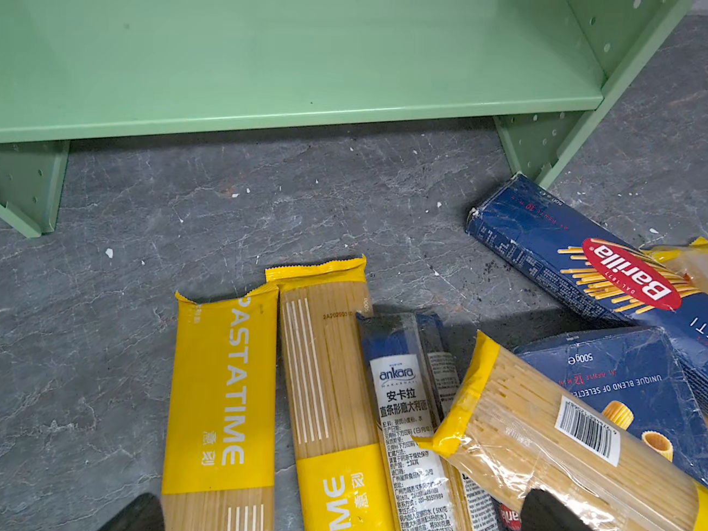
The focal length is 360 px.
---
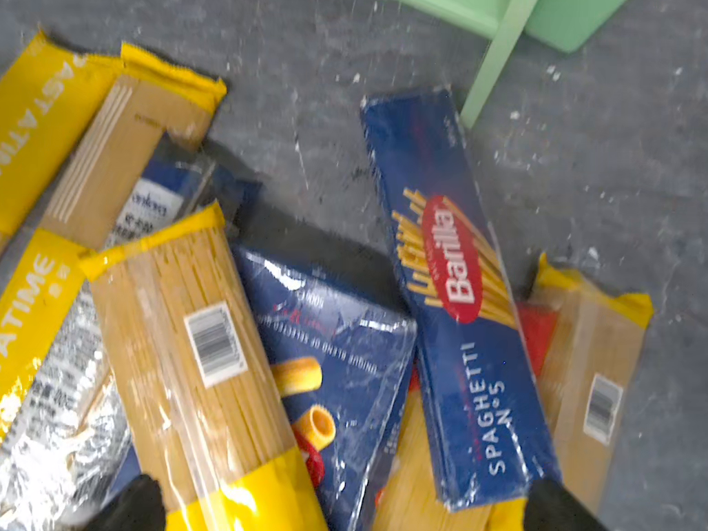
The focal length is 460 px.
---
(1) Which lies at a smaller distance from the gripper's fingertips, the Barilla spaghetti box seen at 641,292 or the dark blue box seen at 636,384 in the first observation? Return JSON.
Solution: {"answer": "dark blue box"}
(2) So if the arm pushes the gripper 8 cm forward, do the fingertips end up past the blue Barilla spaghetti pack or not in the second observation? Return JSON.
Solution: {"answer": false}
